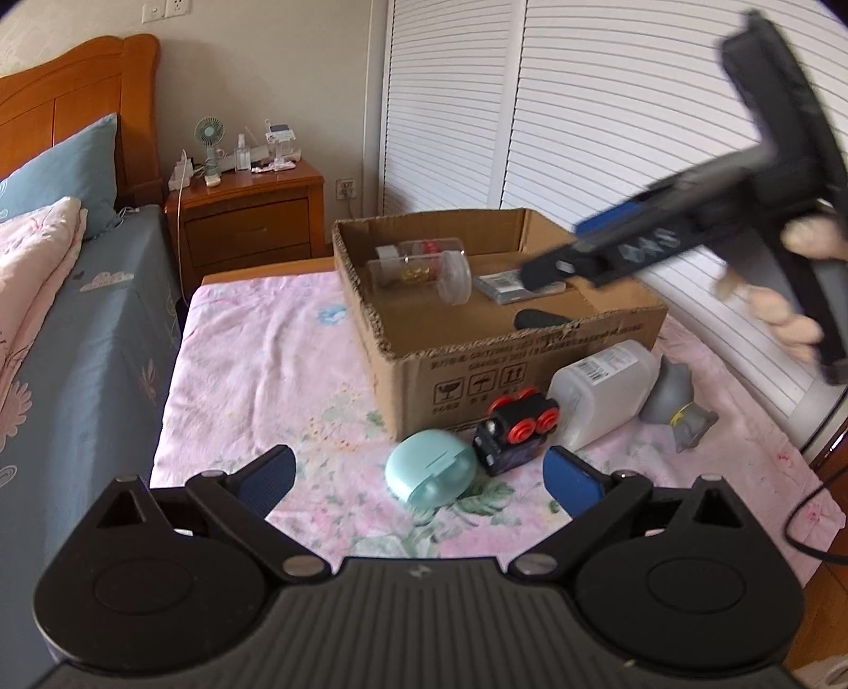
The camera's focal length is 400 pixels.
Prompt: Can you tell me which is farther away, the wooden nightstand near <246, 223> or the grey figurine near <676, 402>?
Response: the wooden nightstand

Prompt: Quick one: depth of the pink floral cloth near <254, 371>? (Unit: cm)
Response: about 31.5 centimetres

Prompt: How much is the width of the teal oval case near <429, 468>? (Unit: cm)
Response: about 5.8 centimetres

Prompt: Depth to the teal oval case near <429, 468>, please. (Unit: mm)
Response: about 230 millimetres

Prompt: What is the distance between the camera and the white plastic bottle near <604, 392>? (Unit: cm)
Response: about 23.7 centimetres

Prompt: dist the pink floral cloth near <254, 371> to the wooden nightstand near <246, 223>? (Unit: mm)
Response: about 864 millimetres

